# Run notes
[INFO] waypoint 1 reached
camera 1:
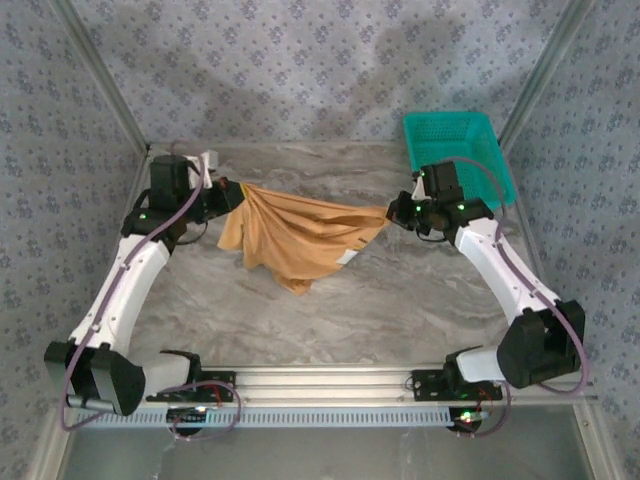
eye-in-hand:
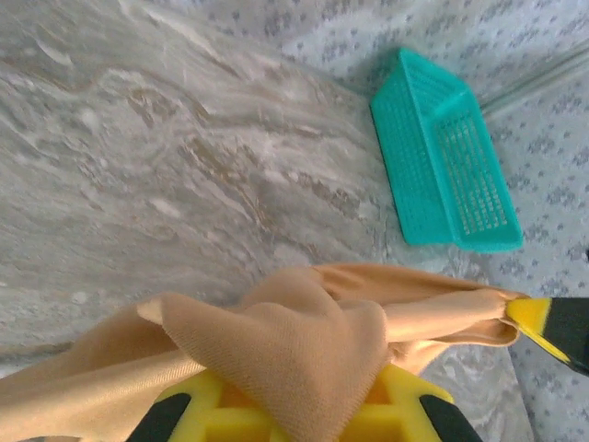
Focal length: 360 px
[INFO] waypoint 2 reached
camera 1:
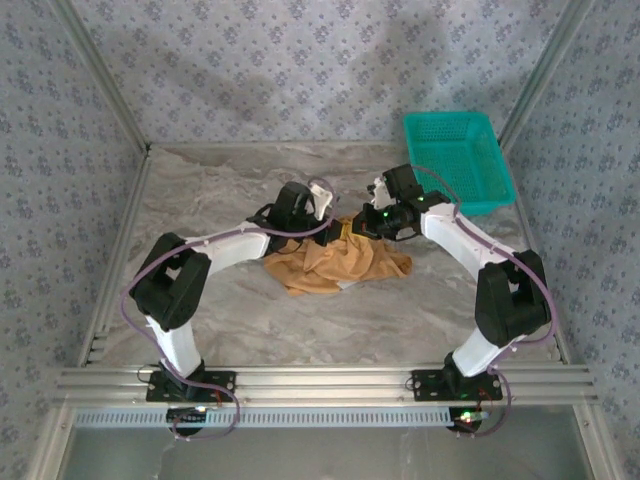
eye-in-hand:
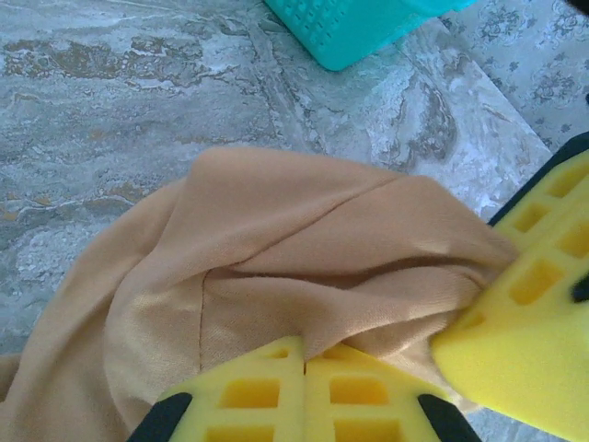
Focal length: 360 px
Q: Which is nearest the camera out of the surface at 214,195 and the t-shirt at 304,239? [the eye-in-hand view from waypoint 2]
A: the t-shirt at 304,239
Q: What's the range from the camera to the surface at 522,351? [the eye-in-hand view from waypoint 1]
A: 75.1 centimeters
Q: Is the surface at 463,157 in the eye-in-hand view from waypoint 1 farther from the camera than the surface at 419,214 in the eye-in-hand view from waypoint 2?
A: yes
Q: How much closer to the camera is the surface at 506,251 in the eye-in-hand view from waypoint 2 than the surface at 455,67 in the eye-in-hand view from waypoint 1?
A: 61.0 centimeters
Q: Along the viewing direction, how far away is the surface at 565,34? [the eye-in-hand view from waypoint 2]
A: 46.0 centimeters
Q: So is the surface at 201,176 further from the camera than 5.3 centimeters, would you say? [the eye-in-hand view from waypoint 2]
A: yes
